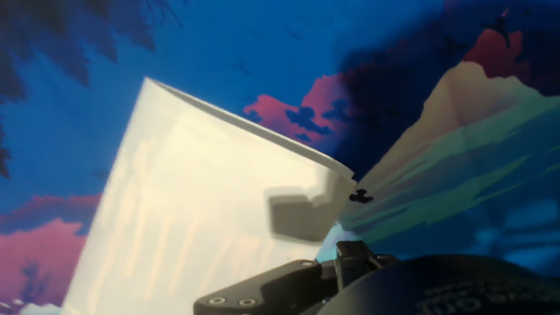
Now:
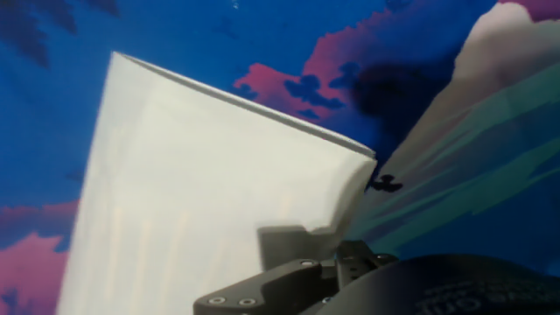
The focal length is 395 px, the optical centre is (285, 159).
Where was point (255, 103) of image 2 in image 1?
[263, 127]
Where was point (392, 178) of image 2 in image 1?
[365, 192]
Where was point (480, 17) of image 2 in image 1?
[447, 70]
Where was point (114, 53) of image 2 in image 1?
[146, 79]
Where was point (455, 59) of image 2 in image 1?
[424, 103]
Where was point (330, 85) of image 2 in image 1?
[322, 115]
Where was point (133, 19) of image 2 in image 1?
[163, 51]
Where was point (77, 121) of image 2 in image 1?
[108, 130]
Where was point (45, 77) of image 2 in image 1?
[82, 92]
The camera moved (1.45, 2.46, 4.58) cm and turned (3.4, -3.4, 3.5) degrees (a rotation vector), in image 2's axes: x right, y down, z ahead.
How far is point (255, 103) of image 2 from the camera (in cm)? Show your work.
Same point in image 1: (263, 127)
Lens distortion: small
Corrected for the turn = (263, 127) rotated by (-3.4, 3.4, -3.5) degrees = (285, 151)
Parallax in y = 151 - 103 = 48 px
Pixels from centre = 151 - 159 = -8 px
Depth = (focal length × move down - pixels from centre × move ahead) / parallax = (395 × 2.46 - (-8) × 4.58) / 48 = (971.7 - (-36.64)) / 48 = 1008.34 / 48 = 21.0 cm
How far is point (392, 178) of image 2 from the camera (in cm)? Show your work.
Same point in image 1: (365, 192)
Lens distortion: small
Corrected for the turn = (365, 192) rotated by (-3.4, 3.4, -3.5) degrees = (393, 211)
Parallax in y = 211 - 178 = 33 px
Pixels from centre = 211 - 159 = 52 px
Depth = (focal length × move down - pixels from centre × move ahead) / parallax = (395 × 2.46 - 52 × 4.58) / 33 = (971.7 - 238.16) / 33 = 733.54 / 33 = 22.2 cm
